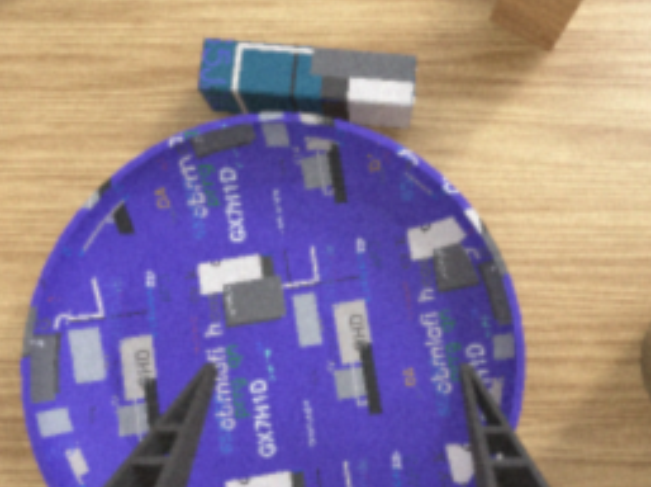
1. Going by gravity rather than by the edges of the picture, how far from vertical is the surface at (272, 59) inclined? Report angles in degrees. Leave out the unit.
90
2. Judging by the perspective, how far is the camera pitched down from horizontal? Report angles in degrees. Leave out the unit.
77
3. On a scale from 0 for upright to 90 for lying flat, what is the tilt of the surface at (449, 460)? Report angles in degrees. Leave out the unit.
57
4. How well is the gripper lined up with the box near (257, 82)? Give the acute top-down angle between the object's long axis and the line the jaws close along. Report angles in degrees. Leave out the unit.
5
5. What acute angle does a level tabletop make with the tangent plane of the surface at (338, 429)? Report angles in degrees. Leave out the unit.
0
